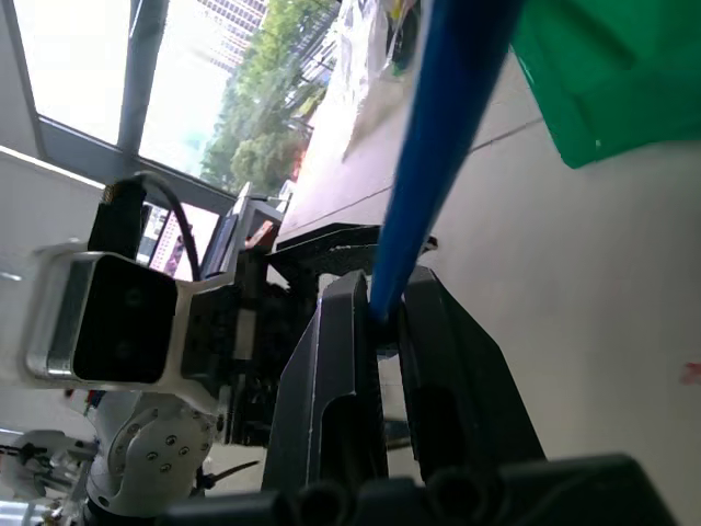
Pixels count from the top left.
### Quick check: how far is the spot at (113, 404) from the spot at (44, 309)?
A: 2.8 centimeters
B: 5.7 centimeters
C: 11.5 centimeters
C

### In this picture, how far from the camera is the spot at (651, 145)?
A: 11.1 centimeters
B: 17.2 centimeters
B

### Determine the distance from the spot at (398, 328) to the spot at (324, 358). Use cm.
1.4 centimeters

